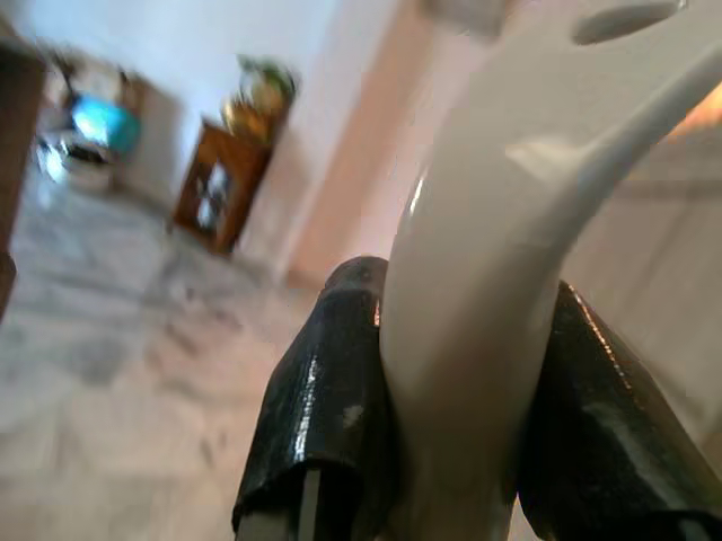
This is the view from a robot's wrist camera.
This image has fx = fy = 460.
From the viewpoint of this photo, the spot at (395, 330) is 2.3 in away.
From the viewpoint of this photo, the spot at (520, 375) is 2.2 in away.
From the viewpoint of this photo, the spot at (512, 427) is 2.3 in away.
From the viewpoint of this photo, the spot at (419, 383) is 2.2 in away.
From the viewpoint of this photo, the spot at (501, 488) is 2.5 in away.
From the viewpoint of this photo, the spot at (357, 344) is 2.4 in away.
